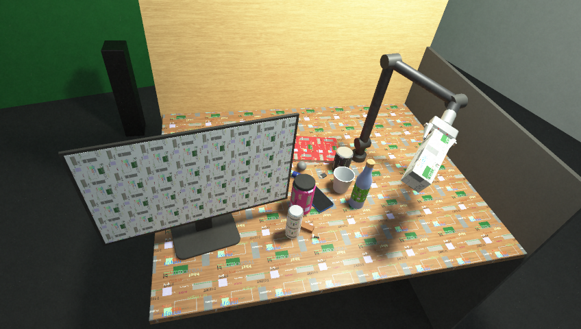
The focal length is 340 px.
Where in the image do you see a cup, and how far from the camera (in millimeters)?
(342, 175), 1427 millimeters

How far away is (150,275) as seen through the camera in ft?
6.39

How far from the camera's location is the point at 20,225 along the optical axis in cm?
210.2

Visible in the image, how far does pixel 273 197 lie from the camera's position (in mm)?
1216

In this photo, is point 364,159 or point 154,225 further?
point 364,159

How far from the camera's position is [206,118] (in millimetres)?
1691

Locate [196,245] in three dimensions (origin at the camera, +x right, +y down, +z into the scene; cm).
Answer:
(-31.8, 27.6, 115.1)

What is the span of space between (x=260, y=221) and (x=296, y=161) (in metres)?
0.37

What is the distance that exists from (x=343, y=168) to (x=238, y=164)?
0.53 meters

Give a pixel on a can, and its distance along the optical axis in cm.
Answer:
[342, 157], 141.7 cm

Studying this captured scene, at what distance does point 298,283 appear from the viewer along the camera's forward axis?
1.10 m

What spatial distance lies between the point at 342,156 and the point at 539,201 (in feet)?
2.38

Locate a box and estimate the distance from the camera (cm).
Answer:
(427, 161), 103.9 cm

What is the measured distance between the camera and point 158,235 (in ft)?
3.86

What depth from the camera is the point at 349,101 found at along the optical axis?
1.88 metres

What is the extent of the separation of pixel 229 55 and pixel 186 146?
777 millimetres

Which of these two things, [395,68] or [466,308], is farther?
[466,308]

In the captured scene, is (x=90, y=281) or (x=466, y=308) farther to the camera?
(x=90, y=281)

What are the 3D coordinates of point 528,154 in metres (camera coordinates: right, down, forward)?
(0.875, -0.036, 1.243)

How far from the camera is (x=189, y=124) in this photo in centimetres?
164.2

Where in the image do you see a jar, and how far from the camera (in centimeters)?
[303, 192], 121.0 centimeters
